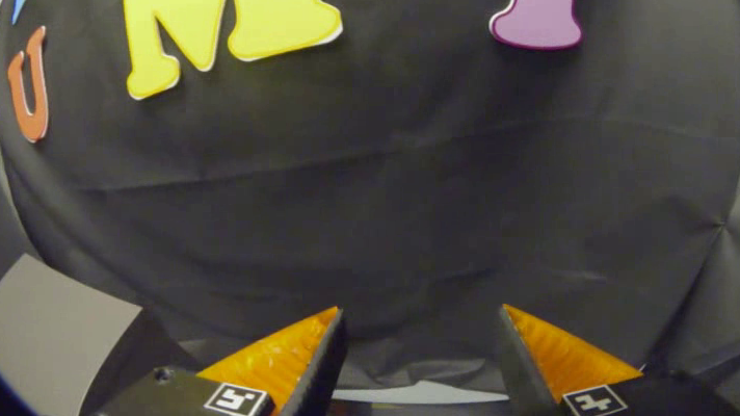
Range to the surface at 364,235?
[A] 51 cm
[B] 79 cm
Answer:
A
What depth does the camera see the surface at 560,101 at?
[A] 35 cm
[B] 16 cm
Answer:
A
Is the surface at 466,204 at a shallower depth than the surface at 331,291?
[A] Yes
[B] No
Answer:
A
Can you tell how far the surface at 433,291 is from the camera?
[A] 56 cm
[B] 14 cm
[C] 28 cm
[D] 111 cm
Answer:
A
Along the viewing direction, how far away is the surface at 659,207?
[A] 22 cm
[B] 36 cm
[C] 60 cm
[D] 98 cm
Answer:
B
Please tell me the depth of the surface at 346,117 as seen from the camera.
[A] 40 cm
[B] 22 cm
[C] 6 cm
[D] 12 cm
Answer:
A
